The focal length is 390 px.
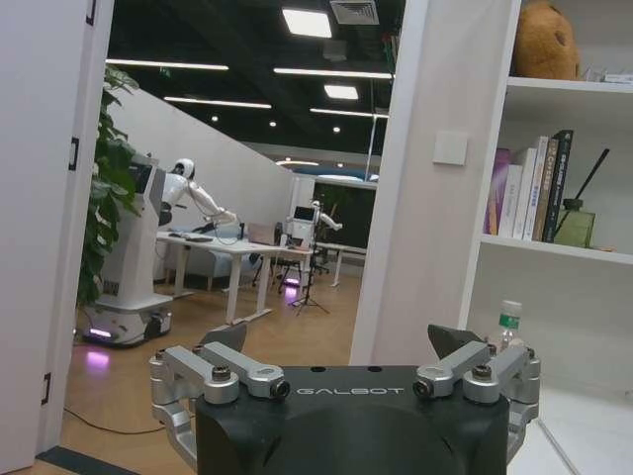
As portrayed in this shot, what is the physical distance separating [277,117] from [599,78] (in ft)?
21.367

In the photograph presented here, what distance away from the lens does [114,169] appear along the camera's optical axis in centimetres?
202.2

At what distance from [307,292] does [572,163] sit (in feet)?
14.071

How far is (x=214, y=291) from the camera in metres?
4.714

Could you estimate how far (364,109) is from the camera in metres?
6.930

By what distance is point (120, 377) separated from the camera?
7.306 feet

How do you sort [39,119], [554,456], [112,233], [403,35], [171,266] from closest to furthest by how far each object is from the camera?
[554,456] < [403,35] < [39,119] < [112,233] < [171,266]

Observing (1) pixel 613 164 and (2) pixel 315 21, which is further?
(2) pixel 315 21

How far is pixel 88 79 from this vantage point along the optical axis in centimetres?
146.2

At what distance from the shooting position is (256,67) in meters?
6.513

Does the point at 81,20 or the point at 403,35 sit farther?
the point at 81,20

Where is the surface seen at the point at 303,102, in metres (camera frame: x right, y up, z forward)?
(-0.261, 2.531, 7.010)

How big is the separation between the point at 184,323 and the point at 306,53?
15.868 ft

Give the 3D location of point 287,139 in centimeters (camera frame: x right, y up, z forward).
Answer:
(-54.5, 186.6, 700.2)

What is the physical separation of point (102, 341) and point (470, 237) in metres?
2.516

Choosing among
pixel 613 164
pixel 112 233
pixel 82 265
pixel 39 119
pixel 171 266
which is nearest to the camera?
pixel 613 164

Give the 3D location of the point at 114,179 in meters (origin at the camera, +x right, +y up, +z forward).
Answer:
(-1.112, 0.345, 2.118)

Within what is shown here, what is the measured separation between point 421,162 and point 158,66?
7043 mm

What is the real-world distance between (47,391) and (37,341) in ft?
0.824

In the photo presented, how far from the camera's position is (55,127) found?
4.437 ft

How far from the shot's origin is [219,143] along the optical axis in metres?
5.430

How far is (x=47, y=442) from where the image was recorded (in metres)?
1.540
